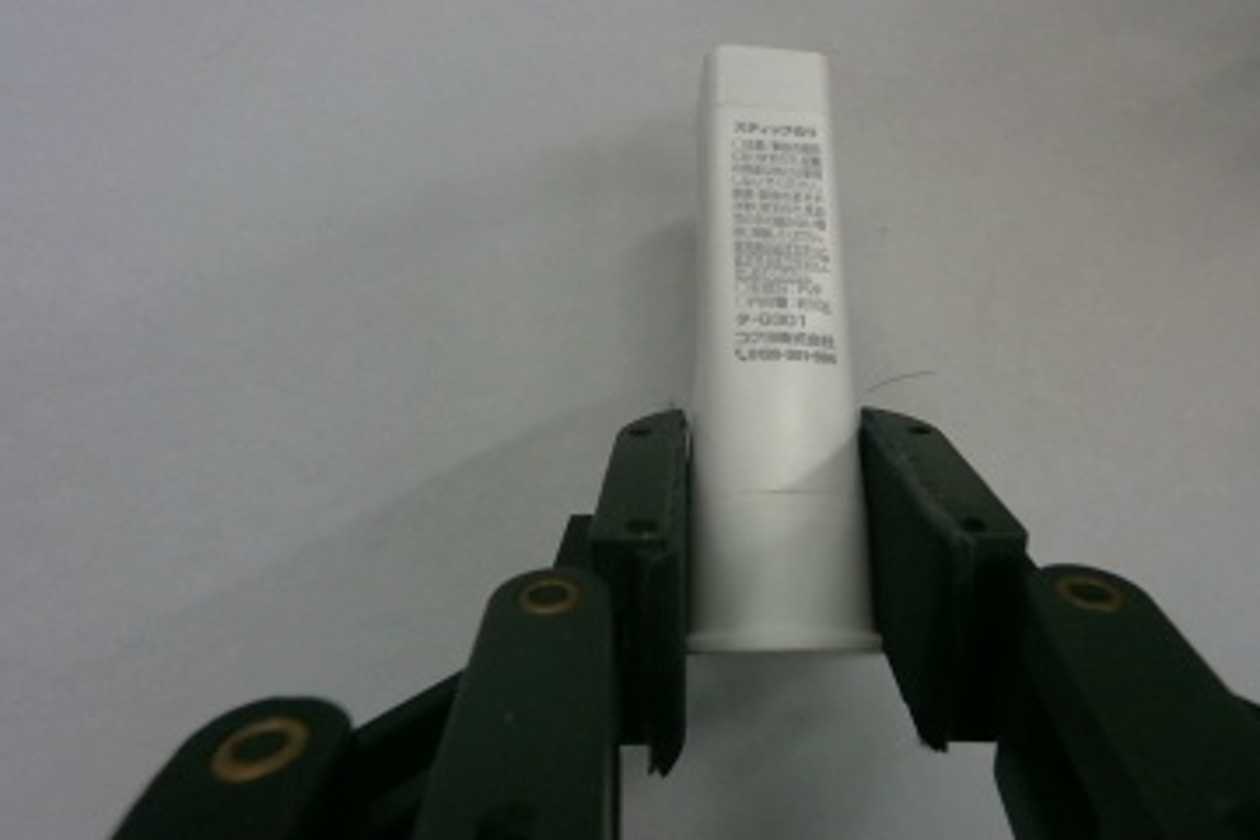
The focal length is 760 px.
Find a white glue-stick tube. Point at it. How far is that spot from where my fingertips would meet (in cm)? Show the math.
Where the fingertips would meet: at (775, 471), depth ≈ 11.4 cm
White glue-stick tube: at (764, 316), depth ≈ 8.7 cm
Forward = object depth − fingertip depth = 8.7 − 11.4 = -2.7 cm
Right of the fingertips ≈ -0.3 cm
Down from the fingertips ≈ -1.9 cm
Distance = √(forward² + right² + down²) = √((-2.7)² + (-0.3)² + (-1.9)²) = 3.3 cm
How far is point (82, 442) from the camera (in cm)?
10.8
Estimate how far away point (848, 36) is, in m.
0.175
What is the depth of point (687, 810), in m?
0.106
